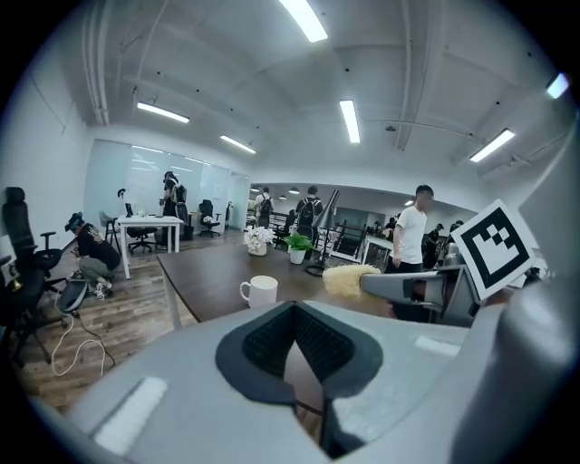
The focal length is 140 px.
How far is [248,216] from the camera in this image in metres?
5.278

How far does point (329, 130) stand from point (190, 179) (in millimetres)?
4104

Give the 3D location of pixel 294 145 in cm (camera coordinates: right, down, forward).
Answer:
(8.3, -280.0, 388.2)

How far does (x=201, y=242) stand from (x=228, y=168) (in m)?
2.675

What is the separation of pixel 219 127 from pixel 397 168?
16.752 ft

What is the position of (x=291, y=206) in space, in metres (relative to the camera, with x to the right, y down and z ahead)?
(-0.003, -1.105, 5.362)

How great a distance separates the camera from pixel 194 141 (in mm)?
3012

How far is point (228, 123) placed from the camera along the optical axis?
3176 millimetres

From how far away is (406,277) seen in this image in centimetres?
11.5

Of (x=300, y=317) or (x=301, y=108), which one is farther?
(x=301, y=108)

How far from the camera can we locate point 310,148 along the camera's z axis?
3664 mm

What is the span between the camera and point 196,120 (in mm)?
2630

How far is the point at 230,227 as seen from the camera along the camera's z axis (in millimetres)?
5084

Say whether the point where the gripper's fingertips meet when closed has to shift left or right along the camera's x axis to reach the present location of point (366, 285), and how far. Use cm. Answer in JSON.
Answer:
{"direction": "right", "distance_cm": 9.2}

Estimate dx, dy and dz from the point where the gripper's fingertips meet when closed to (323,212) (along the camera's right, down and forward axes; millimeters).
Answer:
(175, -178, 667)

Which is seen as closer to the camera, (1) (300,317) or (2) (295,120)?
(1) (300,317)

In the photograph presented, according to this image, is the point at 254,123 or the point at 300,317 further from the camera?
the point at 254,123

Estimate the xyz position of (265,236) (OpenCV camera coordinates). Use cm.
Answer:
(-16.6, 2.0, 88.2)

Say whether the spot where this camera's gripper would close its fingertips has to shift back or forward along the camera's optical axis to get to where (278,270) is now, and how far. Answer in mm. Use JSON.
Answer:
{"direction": "forward", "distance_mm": 621}

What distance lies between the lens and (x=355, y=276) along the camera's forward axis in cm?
18.5

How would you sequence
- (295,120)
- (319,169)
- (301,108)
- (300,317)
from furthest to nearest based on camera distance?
(319,169)
(295,120)
(301,108)
(300,317)

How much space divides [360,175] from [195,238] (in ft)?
15.765

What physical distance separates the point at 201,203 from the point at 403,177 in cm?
567.2

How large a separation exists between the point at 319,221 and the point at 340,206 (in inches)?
160.00

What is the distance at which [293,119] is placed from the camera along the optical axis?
2920 millimetres

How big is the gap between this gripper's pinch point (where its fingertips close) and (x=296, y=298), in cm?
43.2

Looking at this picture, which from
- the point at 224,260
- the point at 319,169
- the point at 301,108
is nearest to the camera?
the point at 224,260
